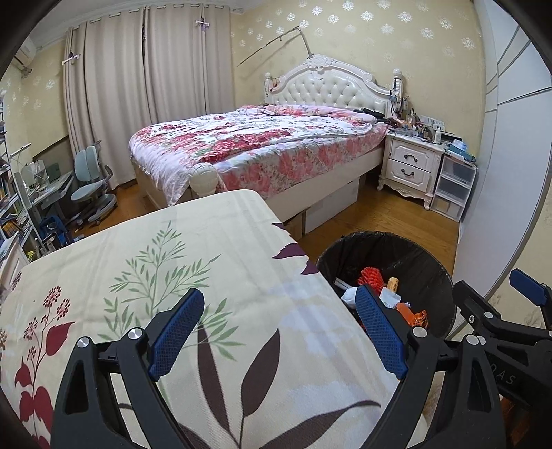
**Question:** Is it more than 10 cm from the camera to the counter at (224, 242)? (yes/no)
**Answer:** yes

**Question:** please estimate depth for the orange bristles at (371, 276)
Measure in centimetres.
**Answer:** 39.5 cm

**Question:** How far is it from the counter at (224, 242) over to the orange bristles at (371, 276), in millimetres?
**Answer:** 293 mm

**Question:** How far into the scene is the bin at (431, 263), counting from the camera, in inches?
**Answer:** 13.5 in

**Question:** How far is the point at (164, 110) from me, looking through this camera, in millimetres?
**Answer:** 2205 mm

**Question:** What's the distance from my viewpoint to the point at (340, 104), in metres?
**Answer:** 1.973 m

